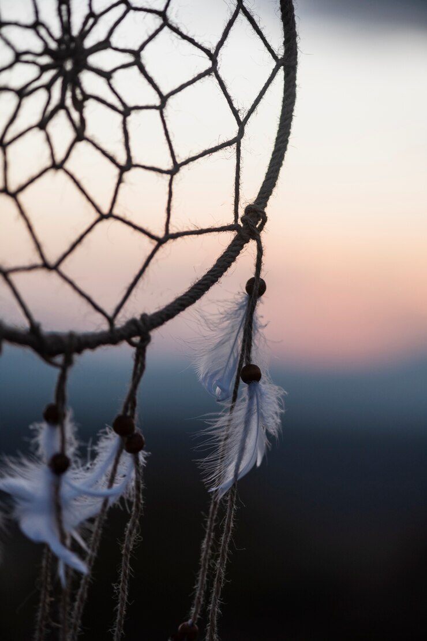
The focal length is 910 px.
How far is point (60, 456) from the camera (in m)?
0.34
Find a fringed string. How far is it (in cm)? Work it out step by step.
Location: (232, 493)
Edge pixels: (209, 638), (261, 211)
Apparent size = √((261 − 209)² + (638 − 211)²) = 430 px
True size ≈ 19.0 cm
Distance = focal length × true size / apparent size = 910 × 19.0 / 430 = 40.2 cm
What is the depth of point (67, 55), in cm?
35.3
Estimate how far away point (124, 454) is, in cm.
37.4
